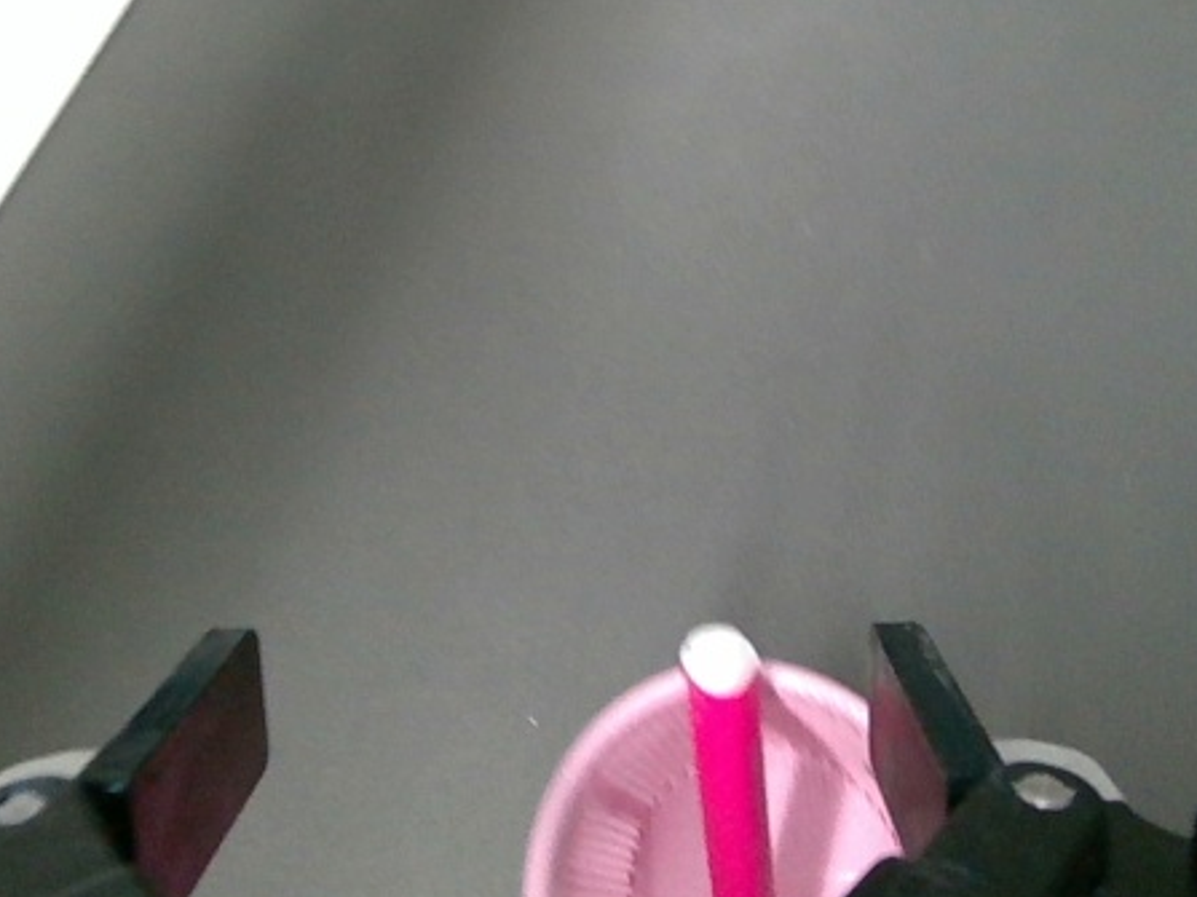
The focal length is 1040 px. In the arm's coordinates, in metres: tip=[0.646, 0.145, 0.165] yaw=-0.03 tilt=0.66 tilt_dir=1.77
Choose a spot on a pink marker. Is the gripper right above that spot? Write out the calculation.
Pink marker: at (719, 662)
Where the gripper would land: (672, 774)
Gap right in the picture ~ 0.019 m
Gap up in the picture ~ 0.016 m
Picture right, in the arm's axes = (cos(yaw), sin(yaw)) = (cos(-0.03), sin(-0.03)) = (1.000, -0.030)
Picture up, in the arm's axes = (-sin(yaw), cos(yaw)) = (0.030, 1.000)
Move = gap right * picture right + gap up * picture up = 0.019 * (1.000, -0.030) + 0.016 * (0.030, 1.000) = (0.019, 0.015) m
Goal = tip + move = (0.646, 0.145) + (0.019, 0.015) = (0.665, 0.160) m
Length of the move = sqrt(0.019**2 + 0.015**2) = 0.024 m
Lined up (within 0.02 m)? 0.024 >= 0.02, so no
